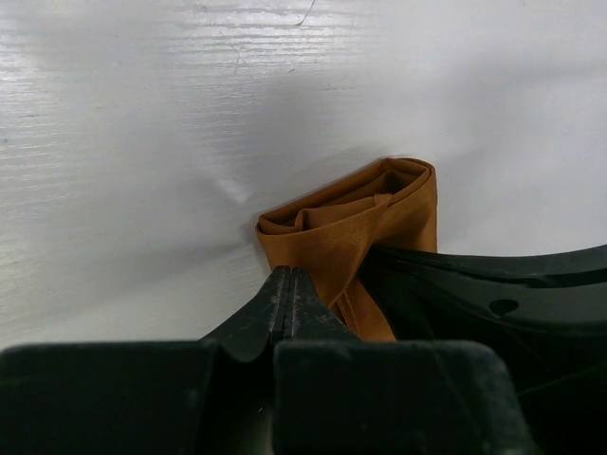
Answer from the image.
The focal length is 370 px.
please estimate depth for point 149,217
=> 14.4 cm.
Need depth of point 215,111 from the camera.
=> The depth is 14.0 cm.
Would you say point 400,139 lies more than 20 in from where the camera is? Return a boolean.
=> false
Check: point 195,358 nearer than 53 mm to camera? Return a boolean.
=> true
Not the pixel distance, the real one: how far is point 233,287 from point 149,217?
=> Around 5.1 cm.
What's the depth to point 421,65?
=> Depth: 17.4 cm.
